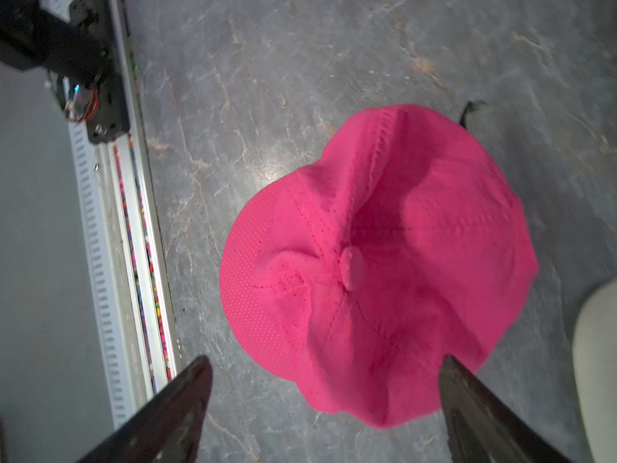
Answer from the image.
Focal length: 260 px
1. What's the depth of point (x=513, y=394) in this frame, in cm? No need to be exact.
21 cm
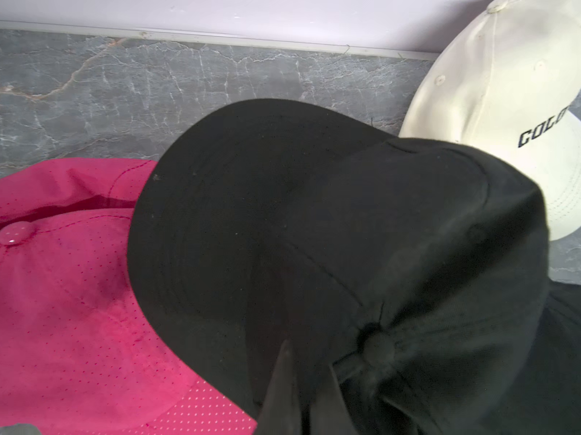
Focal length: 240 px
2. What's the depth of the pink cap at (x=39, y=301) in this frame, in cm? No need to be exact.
14 cm
